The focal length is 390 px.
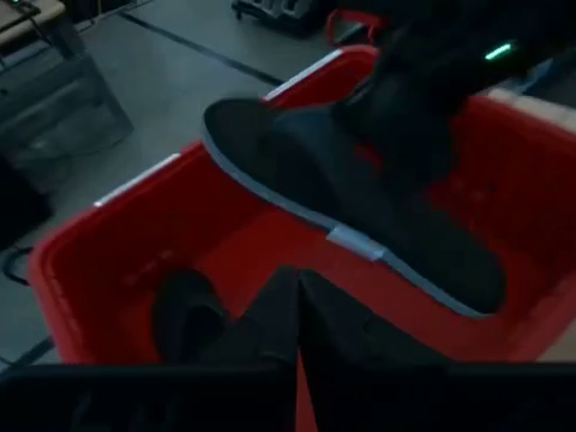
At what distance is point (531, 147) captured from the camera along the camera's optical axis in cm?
46.3

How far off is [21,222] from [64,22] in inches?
45.43

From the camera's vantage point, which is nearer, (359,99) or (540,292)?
(359,99)

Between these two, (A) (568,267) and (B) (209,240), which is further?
(B) (209,240)

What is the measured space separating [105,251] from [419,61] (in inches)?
17.21

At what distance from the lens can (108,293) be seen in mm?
544

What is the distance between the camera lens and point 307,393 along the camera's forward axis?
49.2cm

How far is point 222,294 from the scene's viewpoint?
1.963ft

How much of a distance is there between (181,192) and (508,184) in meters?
0.43

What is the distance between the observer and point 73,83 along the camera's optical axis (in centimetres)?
233.6

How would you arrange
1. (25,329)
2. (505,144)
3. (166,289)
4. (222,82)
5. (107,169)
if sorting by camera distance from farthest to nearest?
1. (222,82)
2. (107,169)
3. (25,329)
4. (166,289)
5. (505,144)

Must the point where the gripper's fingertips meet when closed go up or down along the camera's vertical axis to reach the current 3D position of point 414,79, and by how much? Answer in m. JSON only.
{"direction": "up", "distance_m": 0.109}

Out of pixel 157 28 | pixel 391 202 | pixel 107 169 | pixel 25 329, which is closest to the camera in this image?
pixel 391 202

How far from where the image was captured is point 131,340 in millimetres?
563

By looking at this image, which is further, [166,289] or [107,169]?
[107,169]

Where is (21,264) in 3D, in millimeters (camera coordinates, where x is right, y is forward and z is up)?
(-1413, 1939, -257)

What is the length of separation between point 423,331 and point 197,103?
247.4 cm

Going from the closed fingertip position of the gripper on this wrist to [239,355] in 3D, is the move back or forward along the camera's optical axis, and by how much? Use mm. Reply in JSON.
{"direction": "back", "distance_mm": 51}

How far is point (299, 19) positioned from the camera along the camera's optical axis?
2.90m

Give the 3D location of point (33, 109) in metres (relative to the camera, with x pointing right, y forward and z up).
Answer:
(-1.565, 2.261, 0.652)

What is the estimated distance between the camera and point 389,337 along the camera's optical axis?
0.07 m

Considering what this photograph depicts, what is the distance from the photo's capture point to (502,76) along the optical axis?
0.813 feet

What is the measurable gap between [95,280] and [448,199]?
0.54 metres

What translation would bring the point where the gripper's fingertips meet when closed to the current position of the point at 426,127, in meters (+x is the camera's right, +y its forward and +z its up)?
(0.078, 0.123, 0.071)

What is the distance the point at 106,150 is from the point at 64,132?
1.059 ft

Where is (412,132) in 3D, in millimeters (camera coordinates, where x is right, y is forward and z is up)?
(71, 229, 48)

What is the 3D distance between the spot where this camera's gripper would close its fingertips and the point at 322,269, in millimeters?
499
